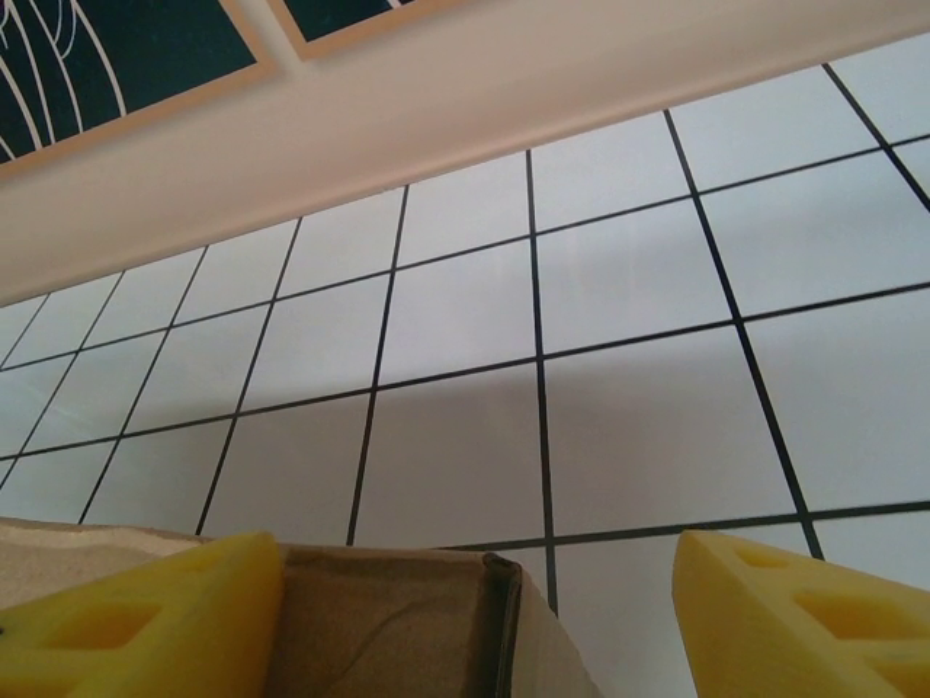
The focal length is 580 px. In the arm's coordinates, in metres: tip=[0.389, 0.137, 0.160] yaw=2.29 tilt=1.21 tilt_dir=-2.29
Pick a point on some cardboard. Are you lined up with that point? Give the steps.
Cardboard: pixel (385, 624)
Spot straight below the gripper: (477, 567)
Error right in the image ≈ -0.015 m
Error up in the image ≈ -0.008 m
Image right, in the arm's axes = (cos(yaw), sin(yaw)) = (cos(2.29), sin(2.29)) = (-0.659, 0.752)
Image up, in the arm's axes = (-sin(yaw), cos(yaw)) = (-0.752, -0.659)
Move = error right · image right + error up · image up = -0.015 · (-0.659, 0.752) + (-0.008) · (-0.752, -0.659) = (0.016, -0.006) m
Goal = tip + move = (0.389, 0.137) + (0.016, -0.006) = (0.405, 0.131) m
Length of the move = √(0.016² + (-0.006)²) = 0.017 m
Lined up (within 0.02 m)? 0.017 < 0.02, so yes
